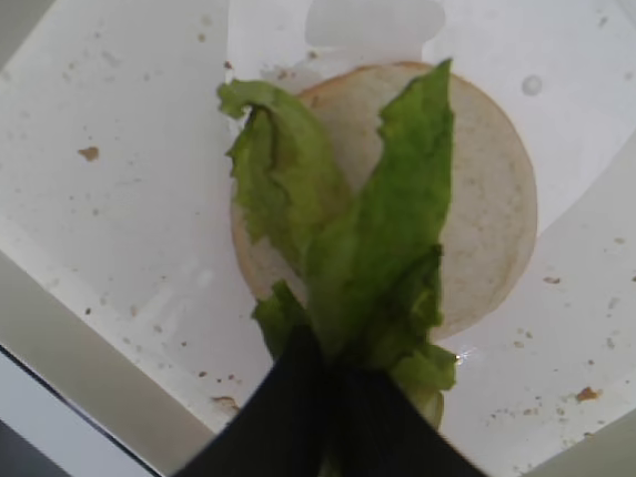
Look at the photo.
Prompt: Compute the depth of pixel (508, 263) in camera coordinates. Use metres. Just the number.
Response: 0.168

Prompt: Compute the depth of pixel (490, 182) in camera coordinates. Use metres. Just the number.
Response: 0.159

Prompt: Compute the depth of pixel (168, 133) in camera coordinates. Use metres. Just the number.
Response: 0.177

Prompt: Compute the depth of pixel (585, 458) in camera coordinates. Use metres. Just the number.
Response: 0.201

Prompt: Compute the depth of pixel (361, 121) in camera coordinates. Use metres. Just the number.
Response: 0.158

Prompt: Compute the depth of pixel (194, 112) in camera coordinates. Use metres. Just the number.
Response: 0.174

